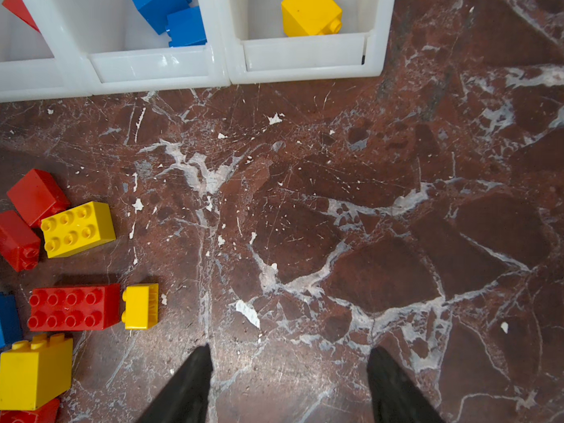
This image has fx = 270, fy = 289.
(1) With the least rotation, the arm should get the small yellow brick at (140, 296) off the edge of the image. Should the camera yaw right or left?
Solution: Right
(2) Someone who gets it wrong says the small yellow brick at (140, 296) is on which side of the gripper in the camera view, right or left?
Solution: Right
